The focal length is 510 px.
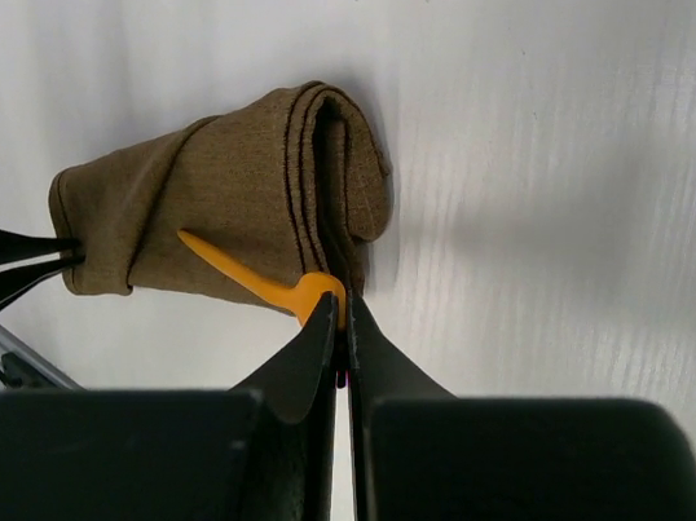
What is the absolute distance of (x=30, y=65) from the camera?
0.370 m

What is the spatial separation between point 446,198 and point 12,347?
1.810 feet

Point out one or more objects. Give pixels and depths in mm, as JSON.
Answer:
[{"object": "orange utensil", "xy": [238, 270], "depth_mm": 202}, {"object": "table", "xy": [555, 128], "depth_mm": 154}]

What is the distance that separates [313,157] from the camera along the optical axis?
0.605 ft

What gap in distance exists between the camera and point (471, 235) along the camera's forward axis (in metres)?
0.181

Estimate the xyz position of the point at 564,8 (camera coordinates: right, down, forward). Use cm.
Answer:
(6.3, -7.4, 14.4)

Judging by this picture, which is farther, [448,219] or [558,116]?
[448,219]

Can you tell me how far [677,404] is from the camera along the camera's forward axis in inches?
5.99

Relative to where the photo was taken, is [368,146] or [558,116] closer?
[558,116]

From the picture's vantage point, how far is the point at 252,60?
0.743 ft

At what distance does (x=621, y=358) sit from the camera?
159 millimetres

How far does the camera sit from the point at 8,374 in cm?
55.2

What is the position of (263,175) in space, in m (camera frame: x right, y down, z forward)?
(-0.033, -0.033, 0.195)

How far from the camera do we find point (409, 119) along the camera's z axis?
185 mm

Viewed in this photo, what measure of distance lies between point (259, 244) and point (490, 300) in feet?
0.312

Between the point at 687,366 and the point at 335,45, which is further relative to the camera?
the point at 335,45

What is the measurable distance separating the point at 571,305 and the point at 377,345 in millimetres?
91

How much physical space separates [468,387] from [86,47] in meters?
0.305
